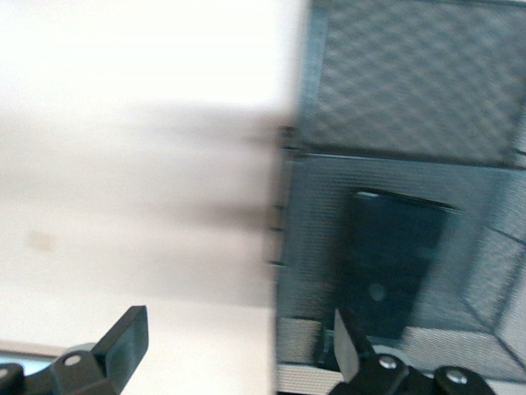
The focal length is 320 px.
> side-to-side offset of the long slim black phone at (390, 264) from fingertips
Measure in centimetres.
Approximately 11.7 cm to the right.
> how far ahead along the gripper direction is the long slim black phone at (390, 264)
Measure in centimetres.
Approx. 10.1 cm.
